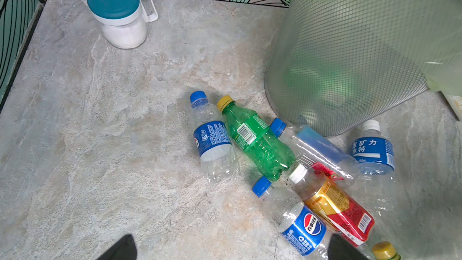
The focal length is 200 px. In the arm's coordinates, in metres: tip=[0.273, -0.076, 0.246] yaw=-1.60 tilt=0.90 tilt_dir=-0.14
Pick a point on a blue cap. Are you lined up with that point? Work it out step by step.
Blue cap: at (262, 185)
Spot straight below the gripper: (209, 231)
Error right in the image ≈ 0.079 m
Error up in the image ≈ 0.060 m
Image right, in the arm's axes = (cos(yaw), sin(yaw)) = (cos(-1.60), sin(-1.60)) = (-0.029, -1.000)
Image up, in the arm's axes = (-sin(yaw), cos(yaw)) = (1.000, -0.029)
Move = error right × image right + error up × image up = 0.079 × (-0.029, -1.000) + 0.060 × (1.000, -0.029) = (0.058, -0.081) m
Target = tip + move = (0.273, -0.076) + (0.058, -0.081) = (0.331, -0.157) m
Distance to move = √(0.058² + (-0.081)²) = 0.100 m
Lined up (within 0.02 m)? 0.100 ≥ 0.02, so no
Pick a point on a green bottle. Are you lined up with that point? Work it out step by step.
Green bottle: at (270, 154)
Spot straight below the gripper: (209, 231)
Error right in the image ≈ 0.091 m
Error up in the image ≈ 0.103 m
Image right, in the arm's axes = (cos(yaw), sin(yaw)) = (cos(-1.60), sin(-1.60)) = (-0.029, -1.000)
Image up, in the arm's axes = (-sin(yaw), cos(yaw)) = (1.000, -0.029)
Move = error right × image right + error up × image up = 0.091 × (-0.029, -1.000) + 0.103 × (1.000, -0.029) = (0.100, -0.094) m
Target = tip + move = (0.273, -0.076) + (0.100, -0.094) = (0.373, -0.170) m
Distance to move = √(0.100² + (-0.094)²) = 0.137 m
Lined up (within 0.02 m)? 0.137 ≥ 0.02, so no
